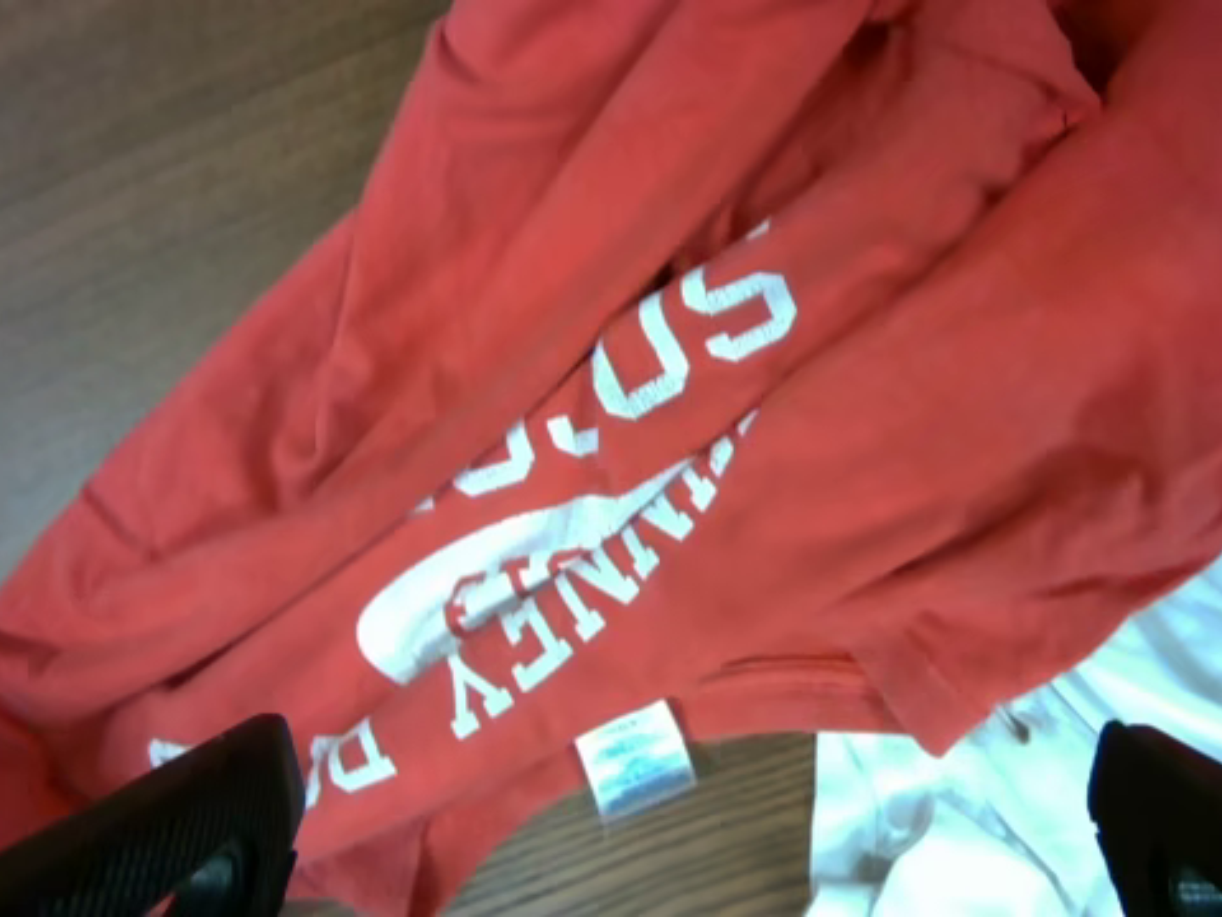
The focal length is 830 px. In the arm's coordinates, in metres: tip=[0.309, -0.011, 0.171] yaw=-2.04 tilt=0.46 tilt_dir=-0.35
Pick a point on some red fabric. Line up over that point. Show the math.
Red fabric: at (1029, 322)
Spot straight below the gripper: (746, 585)
Offset right in the picture ≈ 0.084 m
Offset up in the picture ≈ 0.080 m
Picture right, in the arm's axes = (cos(yaw), sin(yaw)) = (cos(-2.04), sin(-2.04)) = (-0.452, -0.892)
Picture up, in the arm's axes = (-sin(yaw), cos(yaw)) = (0.892, -0.452)
Move = offset right × picture right + offset up × picture up = 0.084 × (-0.452, -0.892) + 0.080 × (0.892, -0.452) = (0.033, -0.111) m
Target = tip + move = (0.309, -0.011) + (0.033, -0.111) = (0.342, -0.122) m
Distance to move = √(0.033² + (-0.111)²) = 0.116 m
Lined up before moving (within 0.02 m)? 0.116 ≥ 0.02, so no
